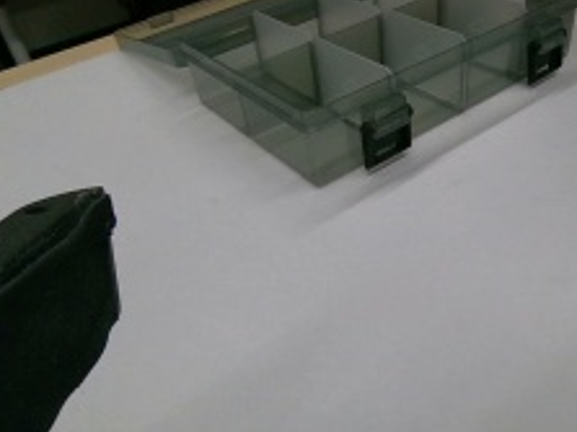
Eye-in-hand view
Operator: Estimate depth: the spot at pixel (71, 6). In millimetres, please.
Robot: The camera is 1534mm from the spot at pixel (71, 6).
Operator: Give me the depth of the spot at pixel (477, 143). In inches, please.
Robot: It's roughly 10.7in from the lens.
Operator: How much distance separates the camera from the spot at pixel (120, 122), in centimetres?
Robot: The depth is 34.4cm.
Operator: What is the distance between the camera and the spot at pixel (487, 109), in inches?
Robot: Roughly 11.6in from the viewpoint.
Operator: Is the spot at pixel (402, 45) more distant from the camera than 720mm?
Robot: nope
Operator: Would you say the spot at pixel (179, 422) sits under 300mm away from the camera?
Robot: yep
